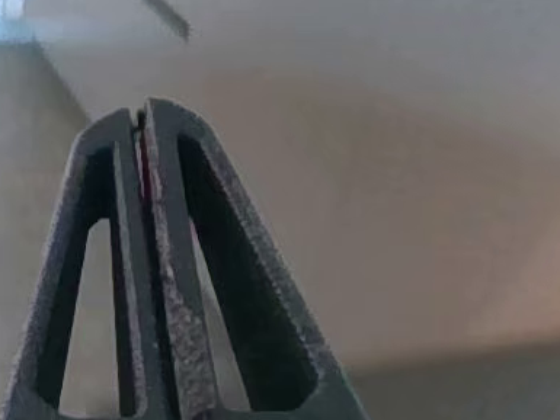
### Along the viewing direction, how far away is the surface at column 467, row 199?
That's 95.5 cm.

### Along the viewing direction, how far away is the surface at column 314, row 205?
That's 119.1 cm.

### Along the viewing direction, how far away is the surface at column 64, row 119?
That's 205.4 cm.

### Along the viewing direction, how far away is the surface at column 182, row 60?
That's 149.4 cm.

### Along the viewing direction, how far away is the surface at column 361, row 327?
That's 113.6 cm.

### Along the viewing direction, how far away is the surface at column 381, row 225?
That's 108.1 cm.

